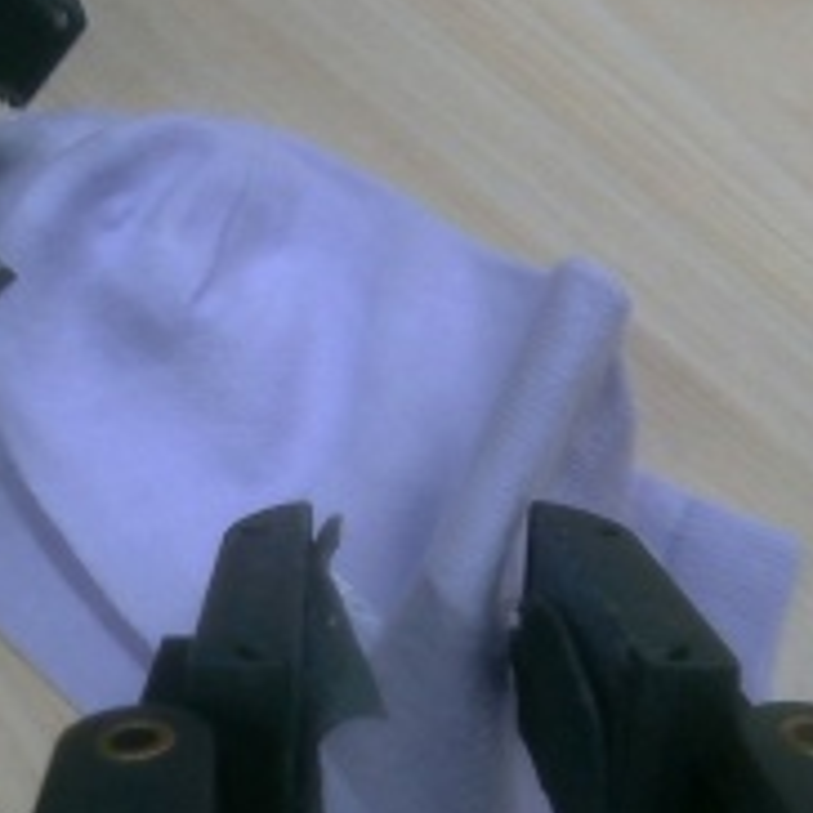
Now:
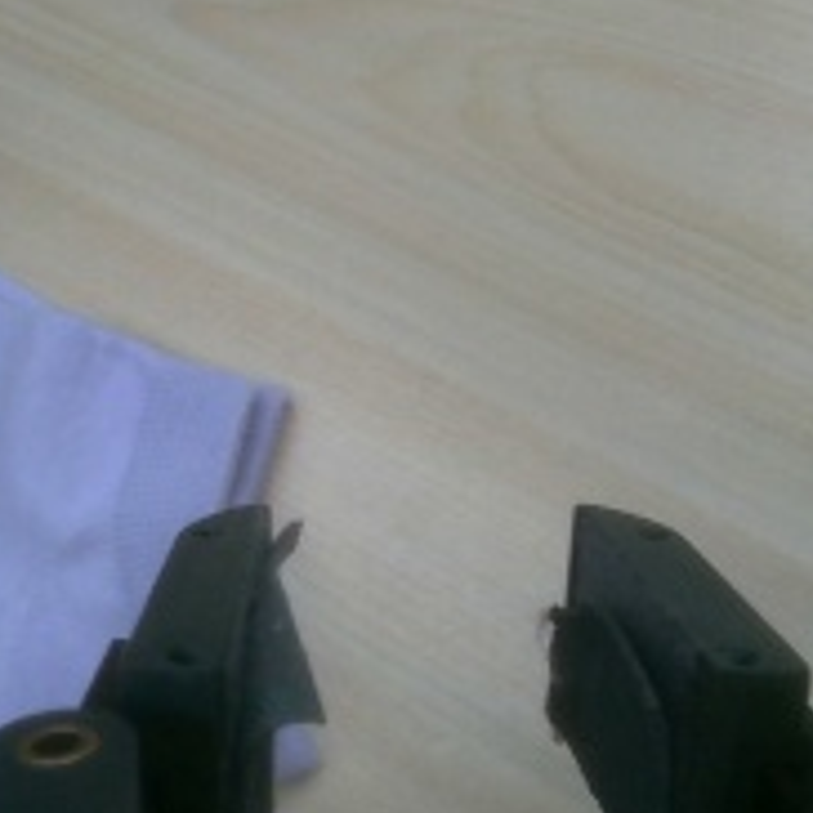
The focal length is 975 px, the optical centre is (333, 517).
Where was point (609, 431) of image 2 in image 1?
out of view
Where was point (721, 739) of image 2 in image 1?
on the gripper
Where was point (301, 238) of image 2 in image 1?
[711, 295]
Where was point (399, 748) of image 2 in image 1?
out of view
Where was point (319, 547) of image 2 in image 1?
hidden
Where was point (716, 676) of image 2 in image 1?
on the gripper
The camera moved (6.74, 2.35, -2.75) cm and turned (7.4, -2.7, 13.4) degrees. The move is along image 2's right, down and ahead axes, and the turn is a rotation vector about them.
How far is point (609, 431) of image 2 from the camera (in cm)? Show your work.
Same point in image 1: out of view, so can't triangulate
Depth ~ 15.7 cm
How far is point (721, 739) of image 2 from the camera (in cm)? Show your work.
Same point in image 1: it moves with the camera, so can't triangulate
Depth ~ 6.6 cm
